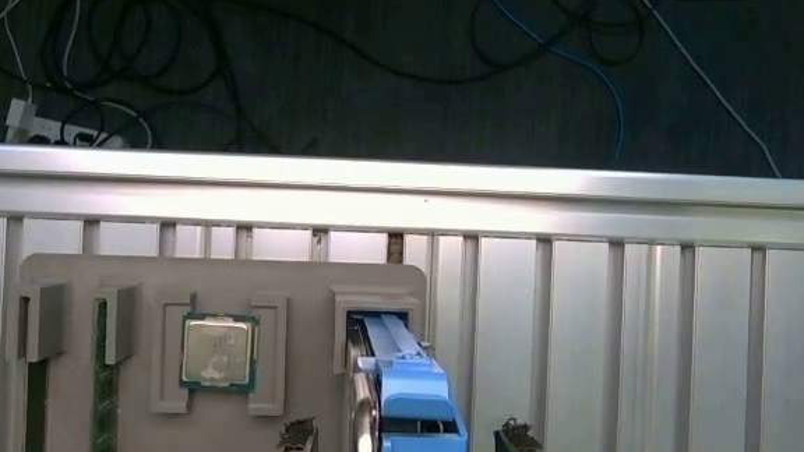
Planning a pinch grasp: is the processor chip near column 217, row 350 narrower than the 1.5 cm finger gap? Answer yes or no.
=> no
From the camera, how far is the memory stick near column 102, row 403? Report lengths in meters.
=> 0.260 m
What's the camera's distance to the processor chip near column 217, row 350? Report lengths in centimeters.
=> 26.7 cm
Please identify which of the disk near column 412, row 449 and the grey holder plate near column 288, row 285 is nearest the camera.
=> the disk
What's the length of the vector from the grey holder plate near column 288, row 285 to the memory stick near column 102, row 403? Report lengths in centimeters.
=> 10.4 cm
